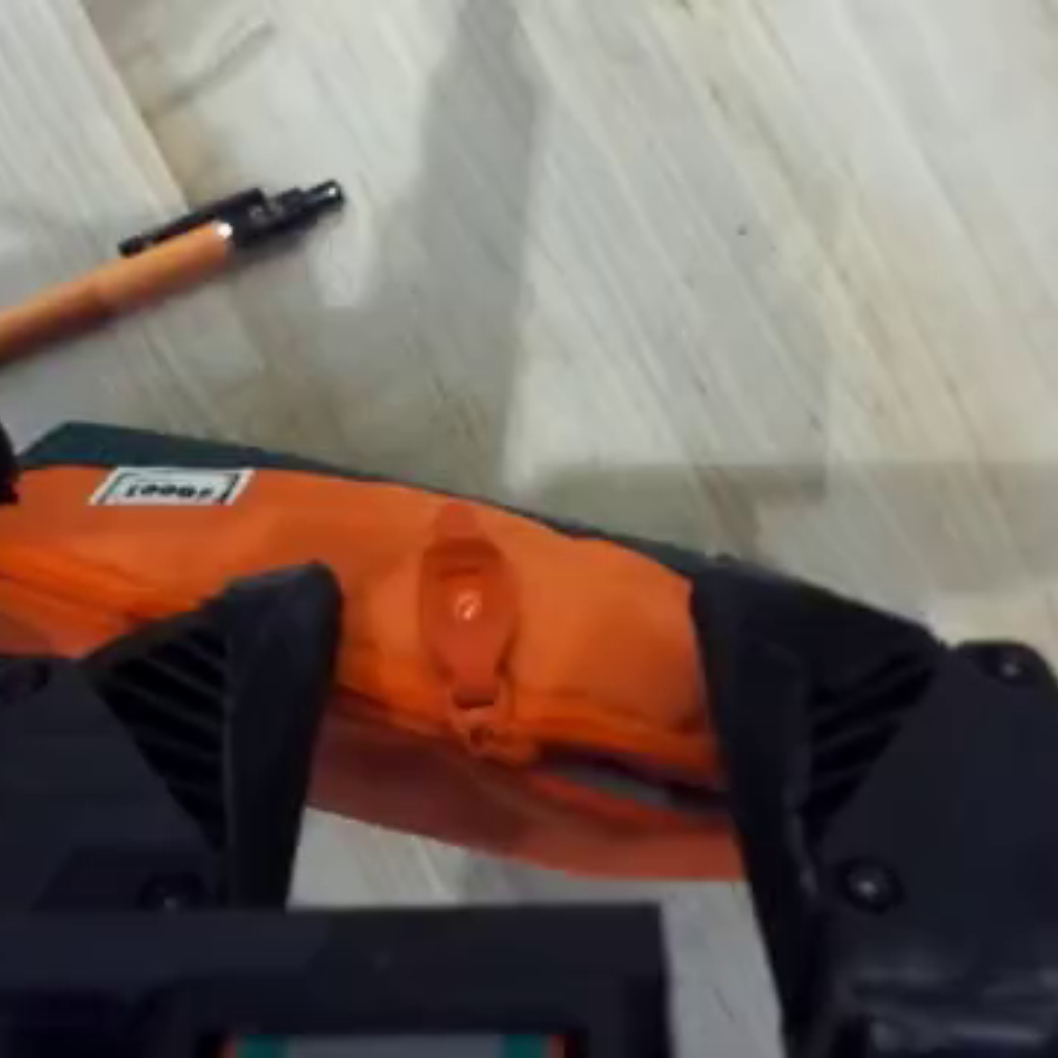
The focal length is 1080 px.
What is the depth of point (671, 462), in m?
0.29
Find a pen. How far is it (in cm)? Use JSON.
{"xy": [248, 221], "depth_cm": 29.1}
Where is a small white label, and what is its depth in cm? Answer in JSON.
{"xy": [145, 486], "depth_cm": 25.1}
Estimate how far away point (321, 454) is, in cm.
30.1
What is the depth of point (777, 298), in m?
0.29
